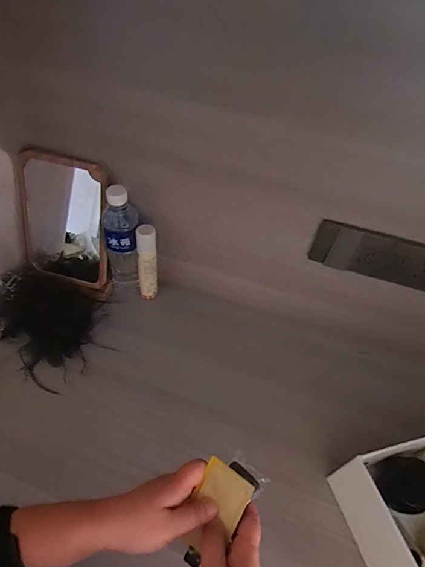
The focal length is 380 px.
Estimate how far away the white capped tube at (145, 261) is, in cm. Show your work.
Edge pixels: (145, 223), (149, 299)
Real size ≈ 13.5 cm
Apparent size = √((149 - 145)² + (299 - 223)²) = 76 px
Distance from the camera = focal length × real size / apparent size = 380 × 13.5 / 76 = 67.5 cm
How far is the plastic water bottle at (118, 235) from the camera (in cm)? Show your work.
Edge pixels: (121, 185), (119, 285)
Real size ≈ 17.5 cm
Apparent size = √((121 - 119)² + (285 - 185)²) = 100 px
Distance from the camera = focal length × real size / apparent size = 380 × 17.5 / 100 = 66.5 cm
